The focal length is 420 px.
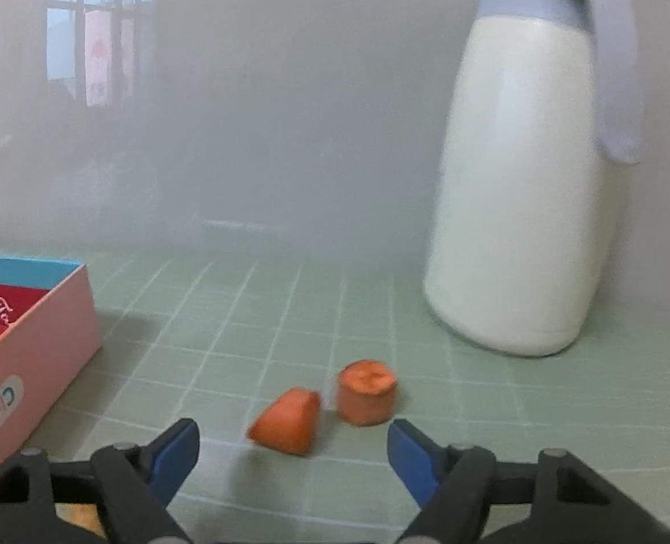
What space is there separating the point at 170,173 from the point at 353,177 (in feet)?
0.555

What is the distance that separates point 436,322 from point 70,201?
0.384m

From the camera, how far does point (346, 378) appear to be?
0.200 m

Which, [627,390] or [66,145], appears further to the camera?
[66,145]

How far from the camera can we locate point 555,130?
203 mm

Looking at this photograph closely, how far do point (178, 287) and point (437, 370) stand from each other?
0.200 metres

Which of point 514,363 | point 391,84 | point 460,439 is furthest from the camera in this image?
point 391,84

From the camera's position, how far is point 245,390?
8.48 inches

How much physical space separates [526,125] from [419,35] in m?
0.151

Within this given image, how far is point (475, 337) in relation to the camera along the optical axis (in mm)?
265

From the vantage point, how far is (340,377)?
202 mm

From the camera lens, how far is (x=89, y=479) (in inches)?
2.88

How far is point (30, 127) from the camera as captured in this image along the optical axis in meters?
0.364

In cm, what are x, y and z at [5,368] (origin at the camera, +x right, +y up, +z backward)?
(-14.6, -3.8, -14.5)

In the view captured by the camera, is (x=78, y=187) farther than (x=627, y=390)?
Yes

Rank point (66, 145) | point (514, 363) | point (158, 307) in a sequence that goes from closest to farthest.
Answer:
point (514, 363) → point (158, 307) → point (66, 145)

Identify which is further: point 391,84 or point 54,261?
point 391,84

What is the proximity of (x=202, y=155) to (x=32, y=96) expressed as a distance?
0.223 metres

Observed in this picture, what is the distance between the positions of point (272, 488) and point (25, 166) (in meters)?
0.448

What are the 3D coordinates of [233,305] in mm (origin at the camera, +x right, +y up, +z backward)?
(-71, -23, -293)

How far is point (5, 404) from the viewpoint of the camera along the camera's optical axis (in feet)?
0.472

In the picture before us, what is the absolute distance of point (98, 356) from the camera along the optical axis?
228mm

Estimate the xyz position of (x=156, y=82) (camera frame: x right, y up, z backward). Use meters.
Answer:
(-0.157, 0.180, -0.341)
